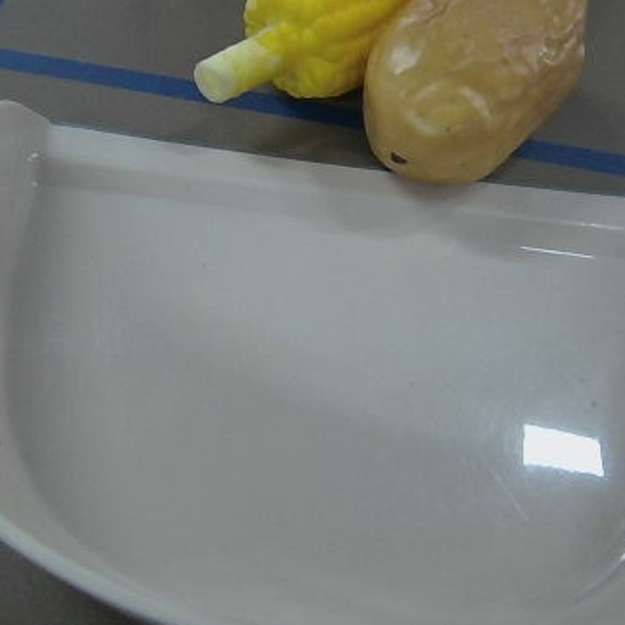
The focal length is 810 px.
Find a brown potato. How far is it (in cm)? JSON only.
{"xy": [480, 58], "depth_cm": 23.6}
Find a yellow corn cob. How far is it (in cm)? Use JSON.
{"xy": [316, 13], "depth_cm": 25.6}
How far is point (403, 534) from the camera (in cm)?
20.7
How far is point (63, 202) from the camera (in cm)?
26.1
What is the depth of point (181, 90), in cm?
29.4
